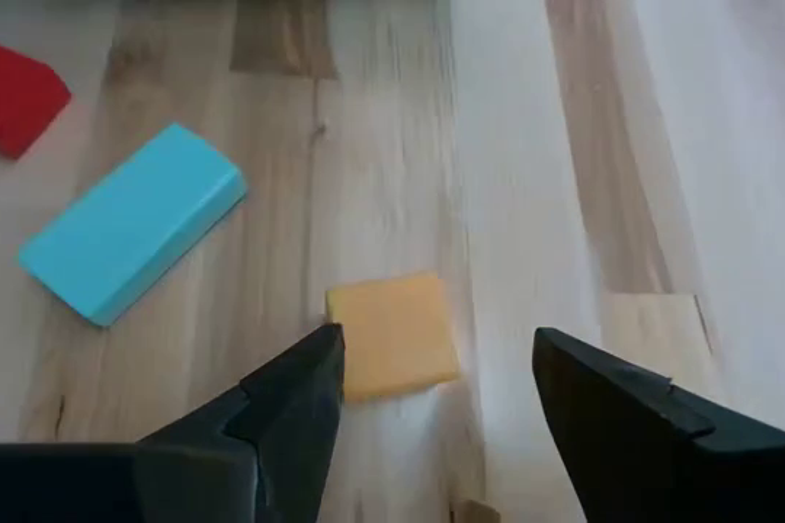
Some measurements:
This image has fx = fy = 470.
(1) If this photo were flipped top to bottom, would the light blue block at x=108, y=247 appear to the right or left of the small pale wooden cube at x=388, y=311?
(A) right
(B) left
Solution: (B) left
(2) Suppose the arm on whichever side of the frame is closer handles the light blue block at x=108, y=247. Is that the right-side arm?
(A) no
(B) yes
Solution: (A) no
